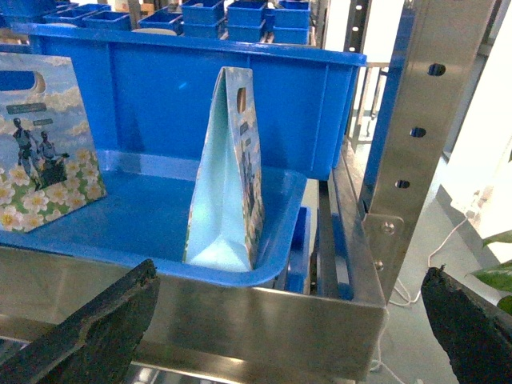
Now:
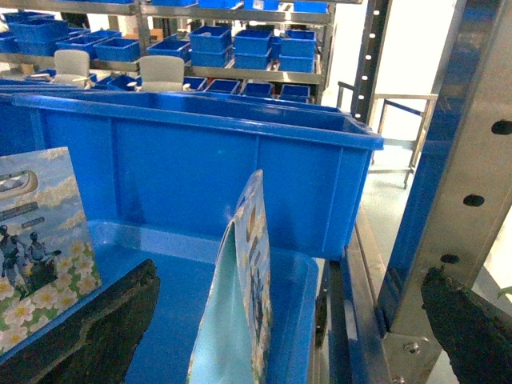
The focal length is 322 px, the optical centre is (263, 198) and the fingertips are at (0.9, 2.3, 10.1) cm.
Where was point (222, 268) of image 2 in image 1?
[216, 121]
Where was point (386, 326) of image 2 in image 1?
[365, 211]
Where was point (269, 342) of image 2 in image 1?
[260, 228]
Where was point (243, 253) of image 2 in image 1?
[234, 113]
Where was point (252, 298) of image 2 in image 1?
[244, 172]
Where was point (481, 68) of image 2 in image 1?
out of view
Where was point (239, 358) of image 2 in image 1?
[232, 212]
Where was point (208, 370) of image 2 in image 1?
[206, 224]
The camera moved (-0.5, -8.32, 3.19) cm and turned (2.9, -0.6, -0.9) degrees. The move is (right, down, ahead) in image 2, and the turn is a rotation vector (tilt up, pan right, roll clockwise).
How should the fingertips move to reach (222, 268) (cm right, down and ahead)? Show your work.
Match in image 1: (216, 121)
Lens distortion: small
With the camera's turn undone = (216, 121) rotated by (-2.9, 0.6, 0.9) degrees = (221, 137)
Shift in y = 137 − 268 = -131 px
Pixels from centre = 137 − 198 = -61 px
Depth = (focal length × move down − pixels from centre × move ahead) ÷ shift = (322 × (-8.32) − (-61) × 3.19) ÷ (-131) = (-2679.04 − (-194.59)) ÷ (-131) = -2484.45 ÷ (-131) = 19.0 cm
Right of the camera = (x − centre x) × depth ÷ focal length = (222 − 263) × 19.0 ÷ 322 = -2.4 cm
Down from the camera = (y − centre y) × depth ÷ focal length = (268 − 198) × 19.0 ÷ 322 = 4.1 cm
From the fingertips = (right, down, depth) − fingertips = (-2.4, 4.1, 19.0) − (0.9, 2.3, 10.1) = (-3.3, 1.8, 8.9) cm
Would closing now pinch that exact spot? no
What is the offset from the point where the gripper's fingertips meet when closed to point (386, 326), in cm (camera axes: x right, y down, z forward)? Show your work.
Match in image 1: (365, 211)
Lens distortion: small
With the camera's turn undone = (365, 211) rotated by (-2.9, 0.6, 0.9) degrees = (369, 229)
Shift in y = 229 − 326 = -97 px
Pixels from centre = 229 − 198 = 31 px
Depth = (focal length × move down − pixels from centre × move ahead) ÷ shift = (322 × (-8.32) − 31 × 3.19) ÷ (-97) = (-2679.04 − 98.89) ÷ (-97) = -2777.93 ÷ (-97) = 28.6 cm
Right of the camera ≈ 11.0 cm
Down from the camera ≈ 11.6 cm
From the fingertips = (right, down, depth) − fingertips = (11.0, 11.6, 28.6) − (0.9, 2.3, 10.1) = (10.1, 9.3, 18.5) cm
Would closing now pinch that exact spot? no
